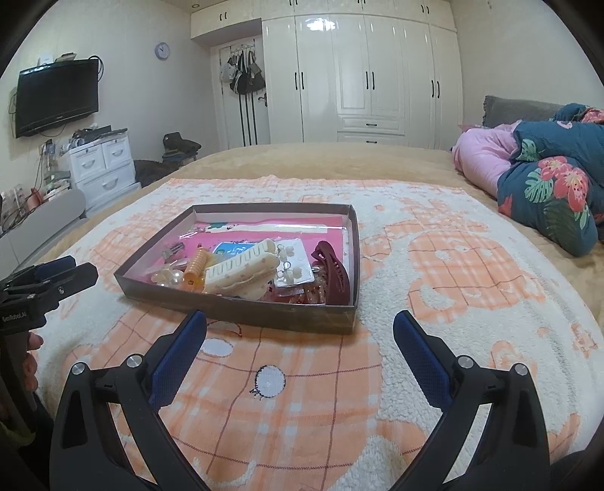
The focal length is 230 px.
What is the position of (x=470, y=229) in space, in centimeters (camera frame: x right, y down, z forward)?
(31.9, -3.6, 34.8)

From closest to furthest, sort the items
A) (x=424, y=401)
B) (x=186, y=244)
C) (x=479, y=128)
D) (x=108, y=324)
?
(x=424, y=401) < (x=108, y=324) < (x=186, y=244) < (x=479, y=128)

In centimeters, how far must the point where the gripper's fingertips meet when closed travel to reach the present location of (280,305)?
6.4

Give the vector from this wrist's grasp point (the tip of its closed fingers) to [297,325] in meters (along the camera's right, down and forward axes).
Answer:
(-0.003, 0.032, 0.072)

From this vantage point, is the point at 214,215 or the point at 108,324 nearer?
the point at 108,324

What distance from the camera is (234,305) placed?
0.200 metres

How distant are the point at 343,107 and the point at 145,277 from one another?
2.627 m

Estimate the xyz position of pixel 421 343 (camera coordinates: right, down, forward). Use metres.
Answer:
(0.048, 0.038, 0.078)

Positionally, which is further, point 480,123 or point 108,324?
point 480,123

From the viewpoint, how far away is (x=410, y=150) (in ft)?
4.284

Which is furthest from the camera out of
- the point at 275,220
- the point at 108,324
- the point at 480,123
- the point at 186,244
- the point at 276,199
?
the point at 480,123

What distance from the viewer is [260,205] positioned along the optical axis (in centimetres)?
39.4

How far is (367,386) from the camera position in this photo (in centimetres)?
14.9

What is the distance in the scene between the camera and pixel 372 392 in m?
0.144

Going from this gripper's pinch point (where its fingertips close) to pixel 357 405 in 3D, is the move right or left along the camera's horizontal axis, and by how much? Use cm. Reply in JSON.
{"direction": "right", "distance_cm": 4.1}

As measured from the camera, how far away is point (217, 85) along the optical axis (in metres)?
2.640

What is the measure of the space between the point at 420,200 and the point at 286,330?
43.7 cm

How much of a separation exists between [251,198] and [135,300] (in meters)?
0.352

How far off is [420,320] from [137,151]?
2436mm

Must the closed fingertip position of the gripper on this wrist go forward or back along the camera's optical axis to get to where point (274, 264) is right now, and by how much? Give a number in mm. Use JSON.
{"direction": "forward", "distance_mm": 72}

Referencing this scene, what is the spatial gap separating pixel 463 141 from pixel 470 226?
56.5cm

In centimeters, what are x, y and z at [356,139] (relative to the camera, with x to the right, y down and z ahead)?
(64.7, -123.7, 237.9)

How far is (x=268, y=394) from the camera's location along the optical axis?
0.492 feet

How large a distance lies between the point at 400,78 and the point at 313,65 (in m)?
0.989

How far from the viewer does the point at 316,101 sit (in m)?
2.225

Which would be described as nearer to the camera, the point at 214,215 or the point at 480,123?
the point at 214,215

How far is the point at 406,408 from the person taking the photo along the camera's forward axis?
0.410 ft
